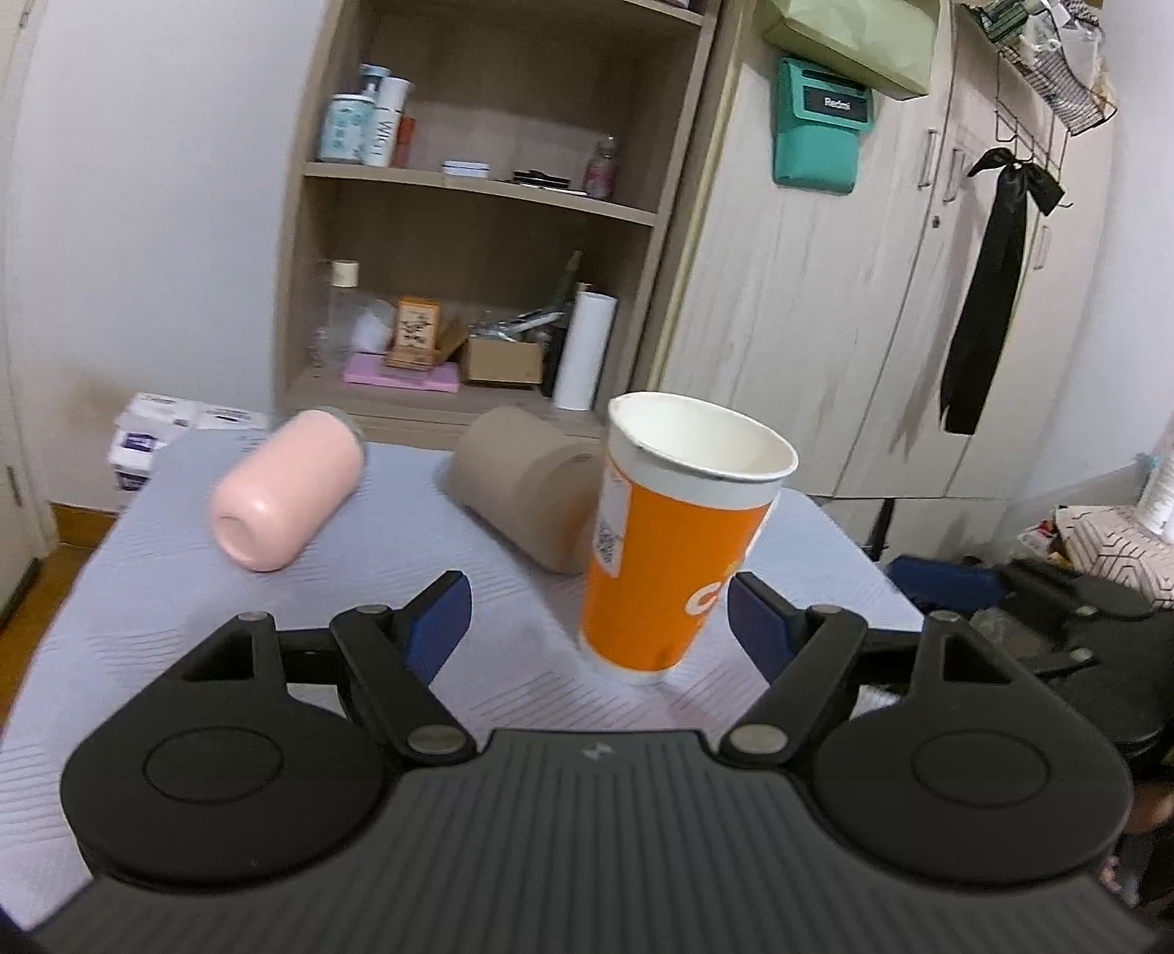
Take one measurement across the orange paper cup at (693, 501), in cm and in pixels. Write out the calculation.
True size ~ 13.8 cm
Edges: (670, 668), (707, 402)
Apparent size = sqrt((707 - 670)**2 + (668 - 402)**2) = 269 px
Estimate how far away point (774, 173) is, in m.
0.614
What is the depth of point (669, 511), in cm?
21.5
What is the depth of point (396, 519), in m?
0.346
